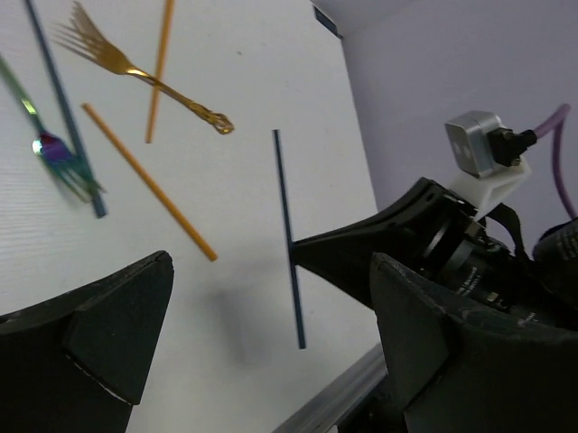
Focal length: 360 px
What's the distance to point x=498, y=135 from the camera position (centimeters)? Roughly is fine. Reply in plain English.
The range from the camera to point x=498, y=135 is 23 cm.
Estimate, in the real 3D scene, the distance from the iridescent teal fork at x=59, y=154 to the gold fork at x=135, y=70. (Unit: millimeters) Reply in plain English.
A string stretched from the iridescent teal fork at x=59, y=154 to the gold fork at x=135, y=70 would measure 125 mm.
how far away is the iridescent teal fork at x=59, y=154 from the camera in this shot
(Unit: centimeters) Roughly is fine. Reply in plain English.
Seen from the camera, the iridescent teal fork at x=59, y=154 lies at a depth of 27 cm.
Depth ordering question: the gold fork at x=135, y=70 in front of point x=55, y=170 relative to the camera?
No
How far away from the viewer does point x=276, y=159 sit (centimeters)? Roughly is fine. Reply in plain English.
From where the picture was taken, point x=276, y=159 is about 51 cm away.
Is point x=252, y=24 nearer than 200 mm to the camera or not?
No
